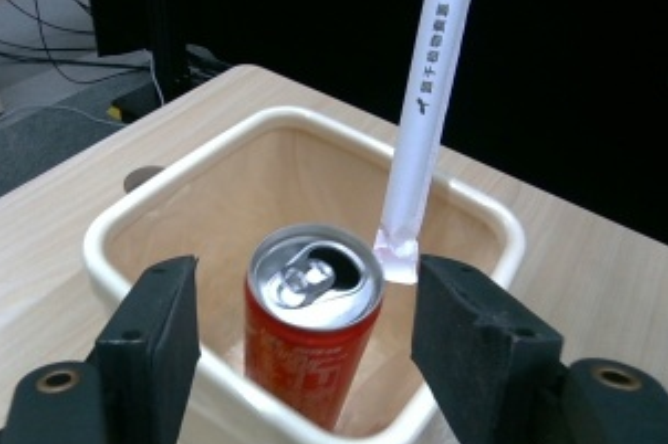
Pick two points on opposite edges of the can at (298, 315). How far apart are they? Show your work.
True span ≈ 5.0 cm
Edges: (247, 295), (367, 342)
Span in pixels = sqrt((367 - 247)^2 + (342 - 295)^2) = 129 px
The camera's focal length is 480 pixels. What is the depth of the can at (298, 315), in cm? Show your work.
Depth = focal length * true span / span in pixels = 480 * 5.0 / 129 = 18.6 cm
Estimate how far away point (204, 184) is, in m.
0.256
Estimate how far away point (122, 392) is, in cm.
7.1
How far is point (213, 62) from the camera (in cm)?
162.7
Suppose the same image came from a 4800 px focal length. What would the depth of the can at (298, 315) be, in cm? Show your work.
Depth = focal length * true span / span in pixels = 4800 * 5.0 / 129 = 186.0 cm
